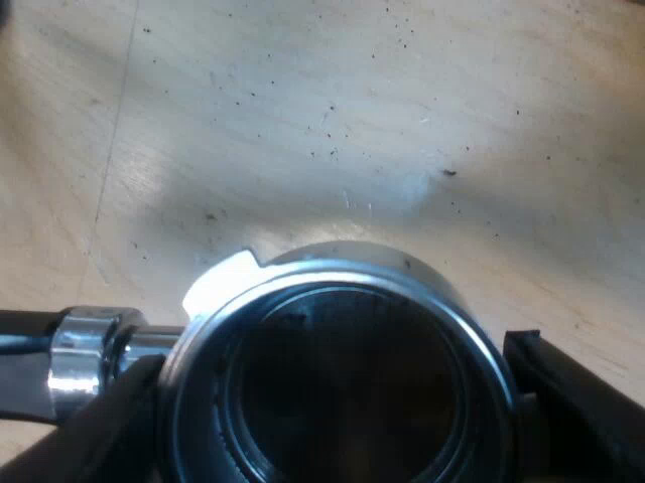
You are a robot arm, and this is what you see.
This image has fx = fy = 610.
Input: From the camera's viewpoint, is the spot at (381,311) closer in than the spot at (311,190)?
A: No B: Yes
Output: B
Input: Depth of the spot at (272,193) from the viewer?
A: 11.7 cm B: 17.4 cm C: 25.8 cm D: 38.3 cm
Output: C
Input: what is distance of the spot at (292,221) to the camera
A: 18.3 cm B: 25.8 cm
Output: B
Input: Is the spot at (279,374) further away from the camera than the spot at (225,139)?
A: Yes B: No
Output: B
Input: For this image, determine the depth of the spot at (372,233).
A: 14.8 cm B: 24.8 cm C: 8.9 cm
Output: B
